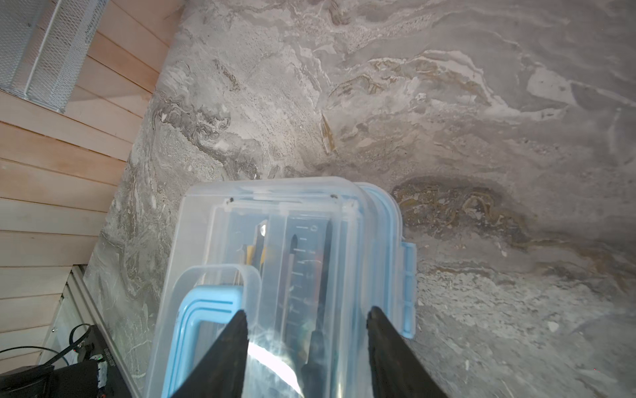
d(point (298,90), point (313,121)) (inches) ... 2.2
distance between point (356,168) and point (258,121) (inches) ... 6.8
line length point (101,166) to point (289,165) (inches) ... 22.6
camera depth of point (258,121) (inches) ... 12.9
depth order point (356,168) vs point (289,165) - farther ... point (289,165)
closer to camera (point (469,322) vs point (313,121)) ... point (469,322)
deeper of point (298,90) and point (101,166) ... point (101,166)
